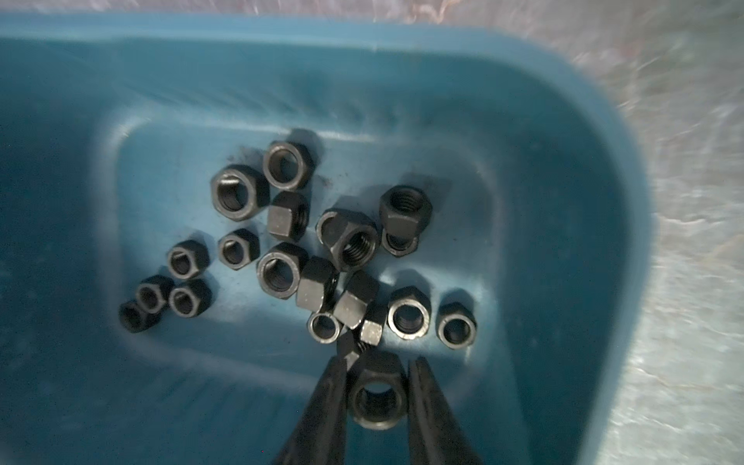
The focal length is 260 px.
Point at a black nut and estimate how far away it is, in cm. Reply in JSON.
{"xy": [288, 209], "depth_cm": 11.6}
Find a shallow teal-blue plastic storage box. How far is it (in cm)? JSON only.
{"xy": [138, 102], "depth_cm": 13.1}
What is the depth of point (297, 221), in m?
0.12
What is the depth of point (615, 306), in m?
0.06
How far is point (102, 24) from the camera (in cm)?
7.2
